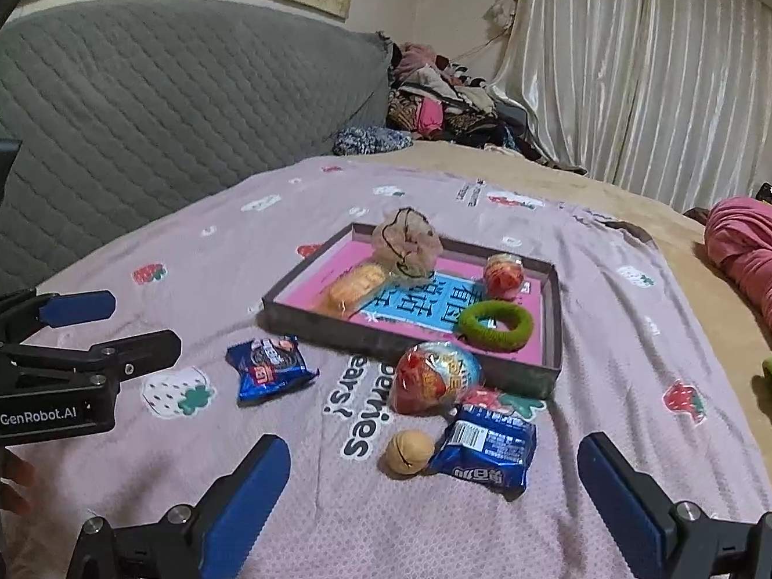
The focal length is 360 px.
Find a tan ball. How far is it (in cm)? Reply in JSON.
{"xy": [408, 451], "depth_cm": 21.9}
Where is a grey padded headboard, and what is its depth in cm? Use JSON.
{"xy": [179, 126], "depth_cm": 55.3}
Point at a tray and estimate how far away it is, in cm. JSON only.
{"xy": [399, 320], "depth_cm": 38.1}
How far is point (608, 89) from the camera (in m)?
1.873
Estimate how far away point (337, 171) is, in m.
0.825
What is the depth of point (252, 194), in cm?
64.3
